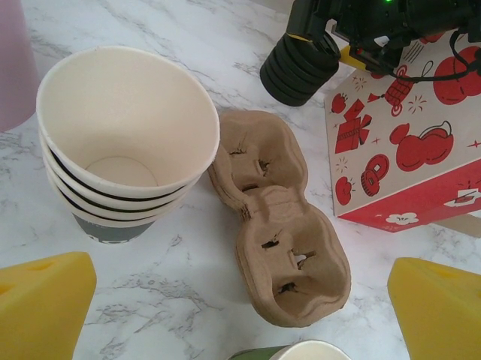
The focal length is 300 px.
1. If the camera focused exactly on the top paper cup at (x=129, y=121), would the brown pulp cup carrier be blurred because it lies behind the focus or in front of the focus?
behind the focus
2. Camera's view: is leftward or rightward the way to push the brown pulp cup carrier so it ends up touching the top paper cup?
leftward
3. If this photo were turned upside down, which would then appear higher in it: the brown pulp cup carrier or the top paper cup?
the brown pulp cup carrier
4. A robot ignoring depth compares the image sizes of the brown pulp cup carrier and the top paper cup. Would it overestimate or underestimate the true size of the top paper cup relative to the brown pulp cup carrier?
overestimate
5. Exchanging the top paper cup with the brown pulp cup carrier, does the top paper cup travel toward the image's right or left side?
right
